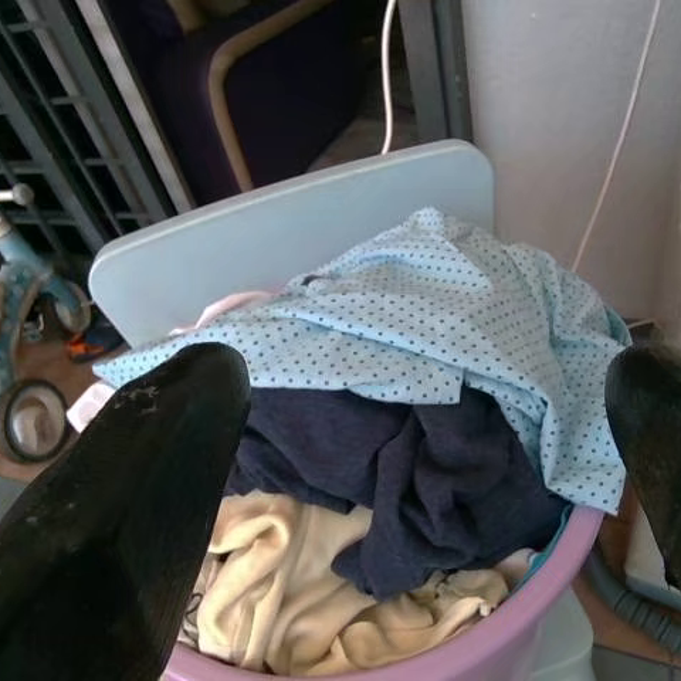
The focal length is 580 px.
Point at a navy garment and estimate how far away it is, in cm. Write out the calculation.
Location: (416, 477)
Edges: (397, 405), (398, 594)
Apparent size = sqrt((398 - 397)^2 + (594 - 405)^2) = 189 px
Actual size: about 9.1 cm
Depth = focal length * actual size / apparent size = 580 * 9.1 / 189 = 27.9 cm
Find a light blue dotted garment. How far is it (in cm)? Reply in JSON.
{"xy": [432, 319], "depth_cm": 29.6}
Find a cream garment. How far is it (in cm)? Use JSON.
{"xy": [288, 595], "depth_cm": 28.8}
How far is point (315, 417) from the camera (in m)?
0.290
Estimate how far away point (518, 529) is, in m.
0.290
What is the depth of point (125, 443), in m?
0.066
